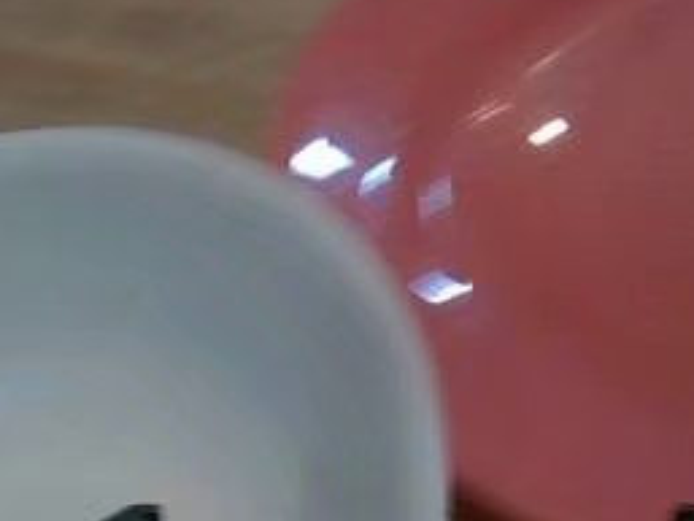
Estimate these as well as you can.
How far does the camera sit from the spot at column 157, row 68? 11.2 inches.
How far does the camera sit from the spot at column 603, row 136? 9.1 inches.
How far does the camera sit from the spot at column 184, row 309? 6.9 inches.
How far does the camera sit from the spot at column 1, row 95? 11.5 inches.
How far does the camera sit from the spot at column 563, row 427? 6.8 inches.
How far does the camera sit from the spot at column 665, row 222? 8.3 inches.
